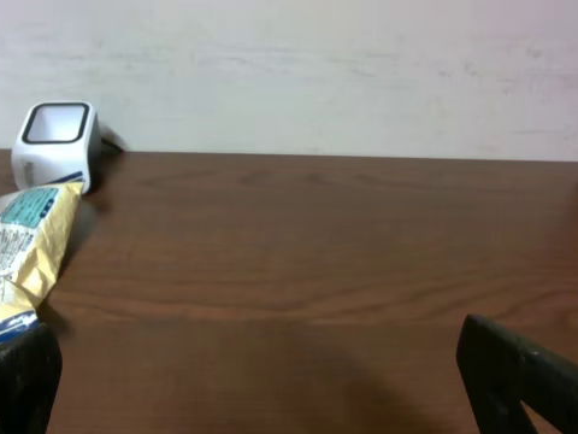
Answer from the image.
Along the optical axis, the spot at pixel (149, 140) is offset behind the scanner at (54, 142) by 14.1 cm.
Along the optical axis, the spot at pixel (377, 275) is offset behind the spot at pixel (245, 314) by 5.6 cm.
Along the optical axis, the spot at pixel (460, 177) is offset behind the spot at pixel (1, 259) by 28.3 cm.
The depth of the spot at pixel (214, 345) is 29.4 cm.
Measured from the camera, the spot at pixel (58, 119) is 46.9 cm away.
